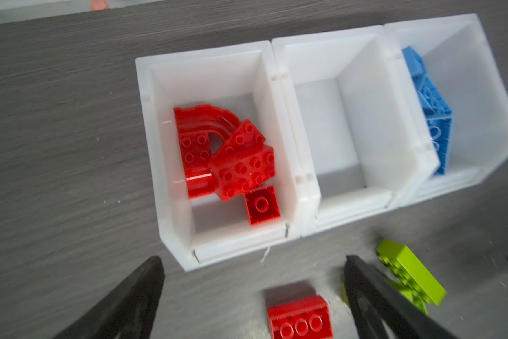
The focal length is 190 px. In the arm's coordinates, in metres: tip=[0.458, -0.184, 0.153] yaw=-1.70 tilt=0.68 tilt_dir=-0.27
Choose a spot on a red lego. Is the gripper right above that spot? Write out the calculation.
Red lego: at (301, 317)
Spot straight below the gripper: (239, 236)
Gap right in the image ~ 0.067 m
Gap up in the image ~ -0.083 m
Image right, in the arm's axes = (cos(yaw), sin(yaw)) = (cos(-1.70), sin(-1.70)) = (-0.129, -0.992)
Image up, in the arm's axes = (-sin(yaw), cos(yaw)) = (0.992, -0.129)
Move = gap right * image right + gap up * image up = 0.067 * (-0.129, -0.992) + (-0.083) * (0.992, -0.129) = (-0.091, -0.056) m
Goal = tip + move = (0.458, -0.184) + (-0.091, -0.056) = (0.367, -0.240) m
Length of the move = sqrt((-0.091)**2 + (-0.056)**2) = 0.107 m
Lined up (within 0.02 m)? 0.107 >= 0.02, so no
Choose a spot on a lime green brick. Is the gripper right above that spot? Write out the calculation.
Lime green brick: at (398, 257)
Spot straight below the gripper: (239, 236)
Gap right in the image ~ 0.176 m
Gap up in the image ~ -0.029 m
Image right, in the arm's axes = (cos(yaw), sin(yaw)) = (cos(-1.70), sin(-1.70)) = (-0.129, -0.992)
Image up, in the arm's axes = (-sin(yaw), cos(yaw)) = (0.992, -0.129)
Move = gap right * image right + gap up * image up = 0.176 * (-0.129, -0.992) + (-0.029) * (0.992, -0.129) = (-0.051, -0.171) m
Goal = tip + move = (0.458, -0.184) + (-0.051, -0.171) = (0.407, -0.355) m
Length of the move = sqrt((-0.051)**2 + (-0.171)**2) = 0.178 m
Lined up (within 0.02 m)? 0.178 >= 0.02, so no
